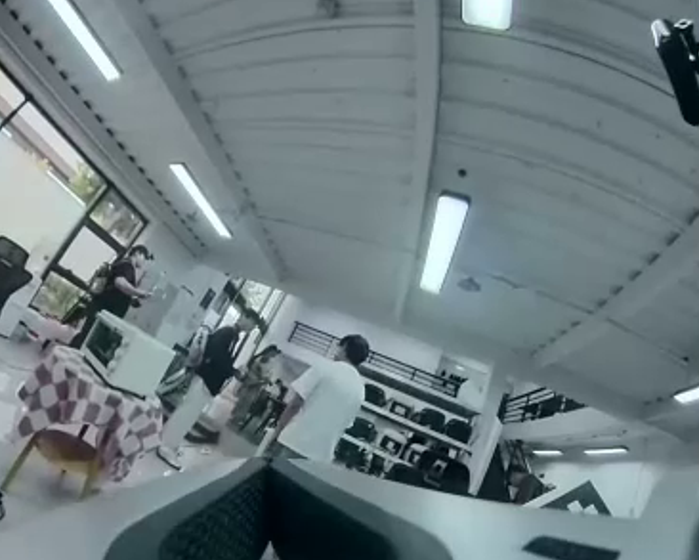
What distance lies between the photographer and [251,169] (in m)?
2.858

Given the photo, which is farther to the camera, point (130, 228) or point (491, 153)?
point (130, 228)

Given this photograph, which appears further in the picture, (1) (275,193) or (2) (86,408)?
(1) (275,193)

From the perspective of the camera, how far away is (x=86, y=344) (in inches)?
40.42

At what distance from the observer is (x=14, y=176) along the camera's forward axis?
189.8cm

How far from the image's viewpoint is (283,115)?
2.179 metres

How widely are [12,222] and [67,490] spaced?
340.6 centimetres

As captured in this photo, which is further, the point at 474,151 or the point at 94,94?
the point at 94,94

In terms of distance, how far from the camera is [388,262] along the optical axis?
3.476 metres

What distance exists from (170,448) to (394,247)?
3.140 m

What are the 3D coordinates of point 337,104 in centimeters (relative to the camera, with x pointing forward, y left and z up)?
(198.4, 3.6, 126.8)

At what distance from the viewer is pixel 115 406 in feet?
2.741

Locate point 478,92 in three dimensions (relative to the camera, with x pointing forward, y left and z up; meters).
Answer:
(1.616, -0.808, 1.104)

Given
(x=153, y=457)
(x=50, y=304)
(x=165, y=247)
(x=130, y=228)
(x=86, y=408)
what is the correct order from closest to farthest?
1. (x=86, y=408)
2. (x=153, y=457)
3. (x=50, y=304)
4. (x=130, y=228)
5. (x=165, y=247)

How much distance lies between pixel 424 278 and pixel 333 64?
6.159 feet

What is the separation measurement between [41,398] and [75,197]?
11.901 ft

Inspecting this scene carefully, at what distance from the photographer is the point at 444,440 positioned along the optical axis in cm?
304.3

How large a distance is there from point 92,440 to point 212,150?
2734 millimetres

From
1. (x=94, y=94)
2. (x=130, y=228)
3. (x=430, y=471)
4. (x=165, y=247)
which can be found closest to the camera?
(x=430, y=471)

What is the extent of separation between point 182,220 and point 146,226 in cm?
66.5

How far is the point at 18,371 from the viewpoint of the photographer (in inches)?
54.93

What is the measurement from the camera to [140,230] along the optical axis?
12.615 feet

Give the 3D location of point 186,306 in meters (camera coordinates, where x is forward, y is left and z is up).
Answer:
(4.633, 2.931, -0.443)
